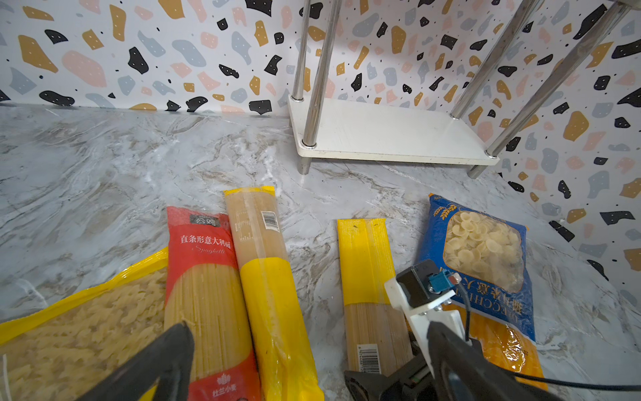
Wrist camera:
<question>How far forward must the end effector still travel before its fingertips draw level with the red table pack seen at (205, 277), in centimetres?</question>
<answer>13.4</answer>
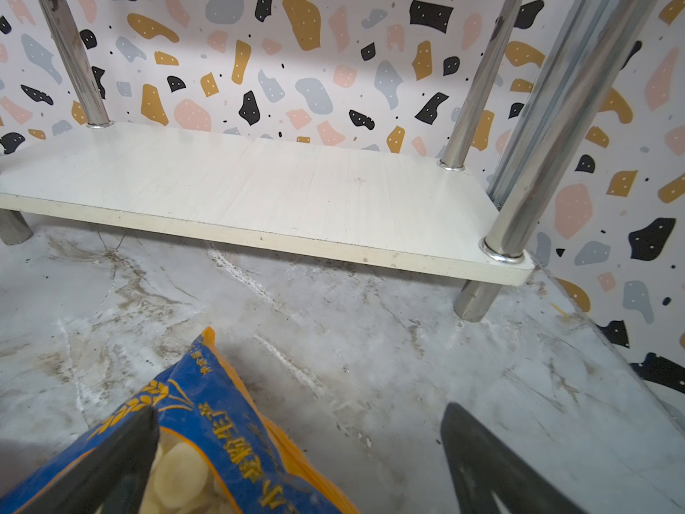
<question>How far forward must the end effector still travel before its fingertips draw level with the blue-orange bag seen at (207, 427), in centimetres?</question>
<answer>2.0</answer>
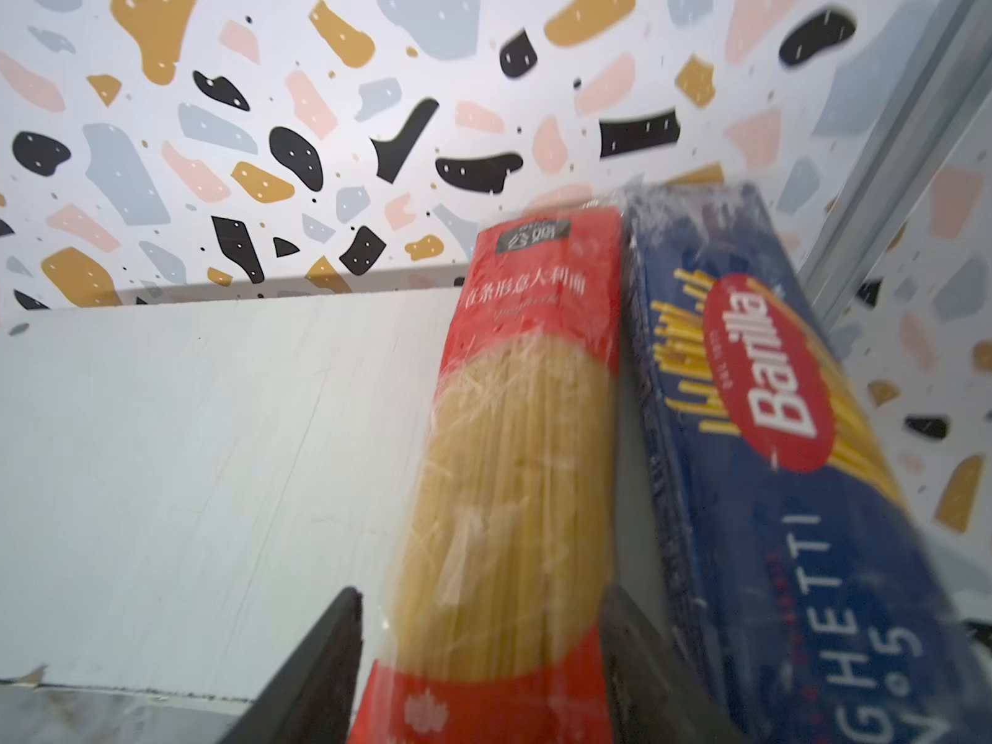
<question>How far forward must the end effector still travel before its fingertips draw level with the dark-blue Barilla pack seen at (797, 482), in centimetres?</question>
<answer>2.7</answer>
